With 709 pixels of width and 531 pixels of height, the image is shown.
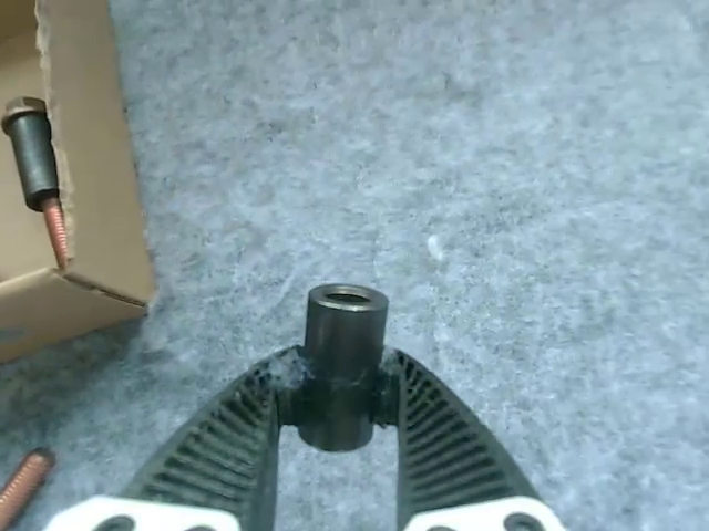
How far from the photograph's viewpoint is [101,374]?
0.590 feet

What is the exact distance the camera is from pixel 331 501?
0.517 feet

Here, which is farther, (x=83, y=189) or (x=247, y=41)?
(x=247, y=41)

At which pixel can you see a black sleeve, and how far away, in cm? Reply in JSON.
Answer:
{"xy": [343, 343], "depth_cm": 10.8}

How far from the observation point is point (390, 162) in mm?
185

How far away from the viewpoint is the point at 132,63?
214 millimetres

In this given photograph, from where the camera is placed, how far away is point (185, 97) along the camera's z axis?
20.5cm

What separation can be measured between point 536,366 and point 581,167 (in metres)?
0.07

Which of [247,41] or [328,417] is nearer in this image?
[328,417]

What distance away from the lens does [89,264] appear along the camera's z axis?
14.5 cm

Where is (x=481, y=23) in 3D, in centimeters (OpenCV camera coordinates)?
(4.4, -9.4, 19.4)

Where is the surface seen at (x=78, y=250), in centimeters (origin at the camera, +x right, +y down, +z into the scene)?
(-8.2, -0.4, 14.2)

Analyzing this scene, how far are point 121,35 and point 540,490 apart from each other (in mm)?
241

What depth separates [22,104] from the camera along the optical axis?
0.621 ft

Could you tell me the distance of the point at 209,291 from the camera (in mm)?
182

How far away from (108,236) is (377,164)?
9.4 centimetres

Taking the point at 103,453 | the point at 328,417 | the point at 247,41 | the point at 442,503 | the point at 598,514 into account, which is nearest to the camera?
the point at 442,503

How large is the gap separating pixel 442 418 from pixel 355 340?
0.96 inches
